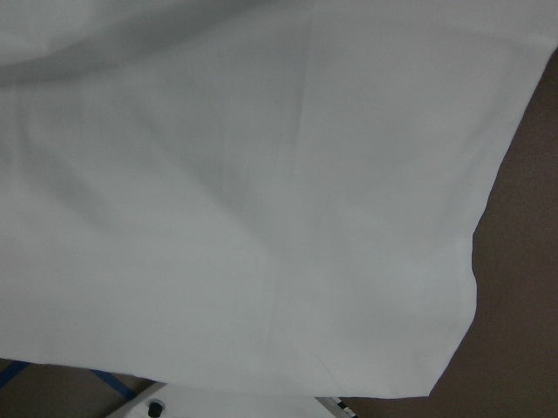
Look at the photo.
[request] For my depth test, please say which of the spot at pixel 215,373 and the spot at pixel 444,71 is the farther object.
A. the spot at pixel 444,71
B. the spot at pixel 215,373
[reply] B.
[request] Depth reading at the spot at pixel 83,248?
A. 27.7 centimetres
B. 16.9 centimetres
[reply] A.
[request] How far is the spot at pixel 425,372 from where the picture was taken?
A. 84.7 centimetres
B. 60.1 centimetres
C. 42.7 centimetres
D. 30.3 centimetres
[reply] D.
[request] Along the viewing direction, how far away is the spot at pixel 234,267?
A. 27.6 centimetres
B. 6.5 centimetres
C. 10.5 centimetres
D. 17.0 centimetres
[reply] A.
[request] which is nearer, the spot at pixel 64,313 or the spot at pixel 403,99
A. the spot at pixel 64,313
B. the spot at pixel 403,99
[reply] B.
